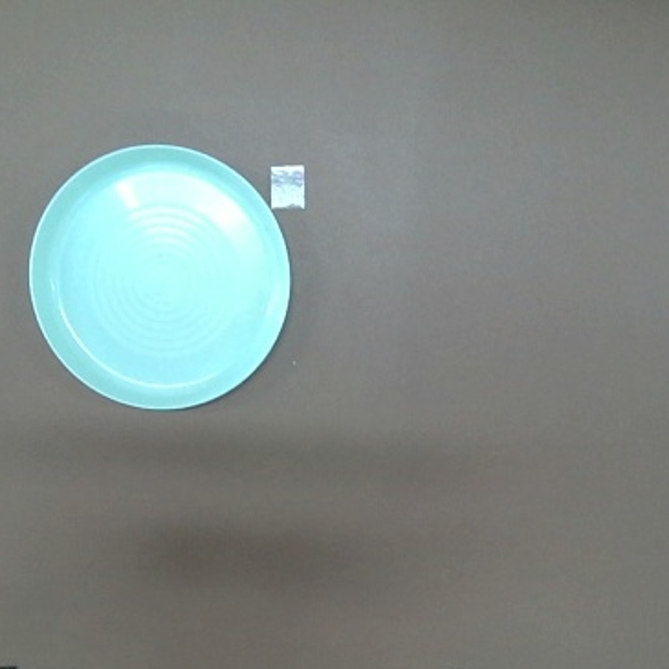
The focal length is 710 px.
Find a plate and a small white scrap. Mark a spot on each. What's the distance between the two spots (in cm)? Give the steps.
Plate: at (158, 253), depth ≈ 51.0 cm
Small white scrap: at (285, 176), depth ≈ 50.4 cm
Offset across the image ≈ 10.5 cm
Depth offset = 51.0 - 50.4 = 0.6 cm
Distance = √(offset across the image² + depth offset²) = √(10.5² + 0.6²) = 10.5 cm
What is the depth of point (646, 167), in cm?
50.4
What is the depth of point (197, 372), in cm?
52.6
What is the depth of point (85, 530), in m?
0.549
